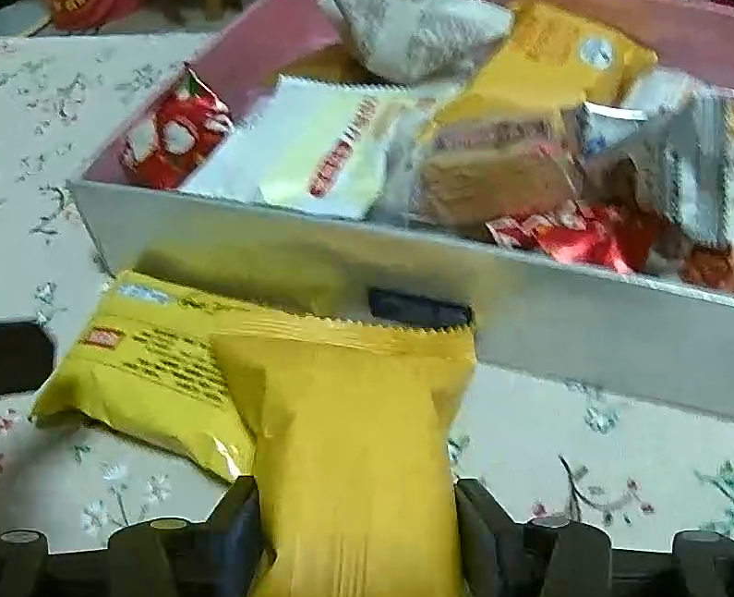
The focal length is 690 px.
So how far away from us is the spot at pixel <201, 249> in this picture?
Maybe 0.213 meters.

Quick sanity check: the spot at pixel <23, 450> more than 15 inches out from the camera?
nope

